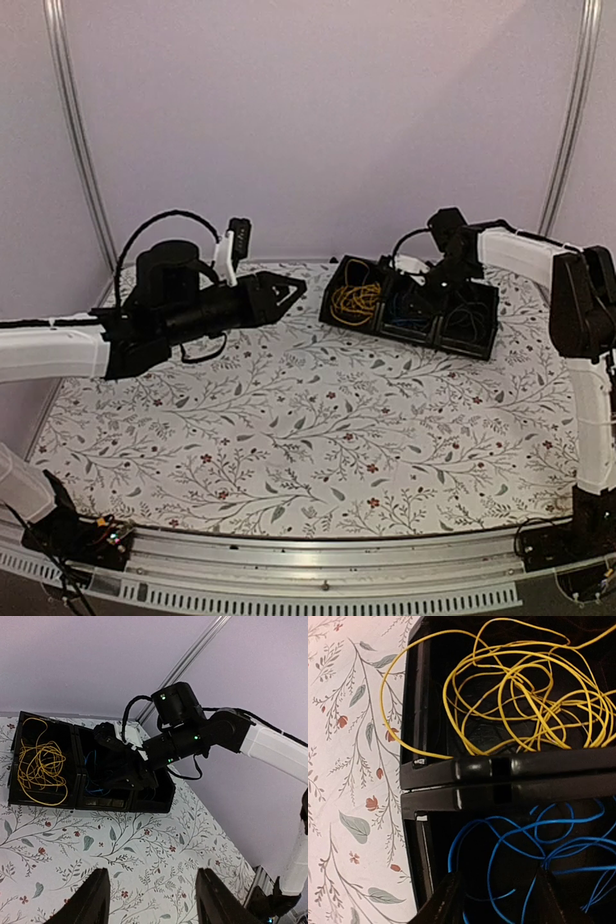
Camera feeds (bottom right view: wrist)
Quick one: depth of the divider @ (544, 774)? No need to be exact.

Around 81 millimeters.

The divider @ (544, 774) is the target. How far do I shift sideways and vertically to align? No need to be exact.

Right 17 millimeters; up 50 millimeters.

